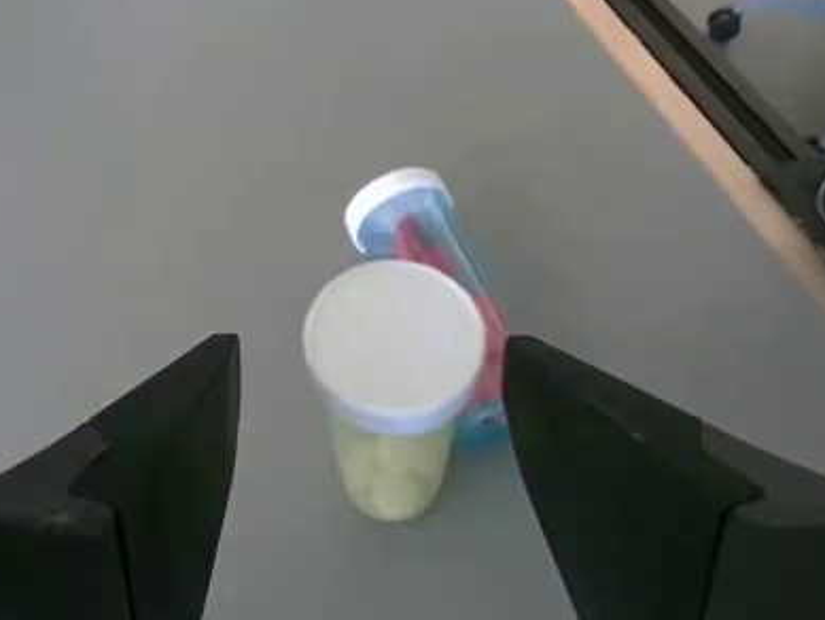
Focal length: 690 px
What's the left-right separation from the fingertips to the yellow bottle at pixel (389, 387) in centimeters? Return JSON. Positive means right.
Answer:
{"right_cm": 0.1}
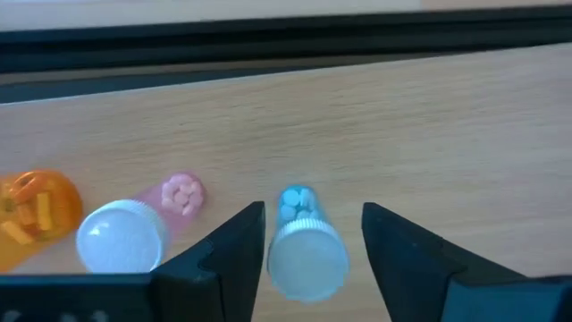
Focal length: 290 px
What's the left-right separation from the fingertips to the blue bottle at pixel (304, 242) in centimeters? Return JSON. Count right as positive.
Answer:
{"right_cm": -0.5}
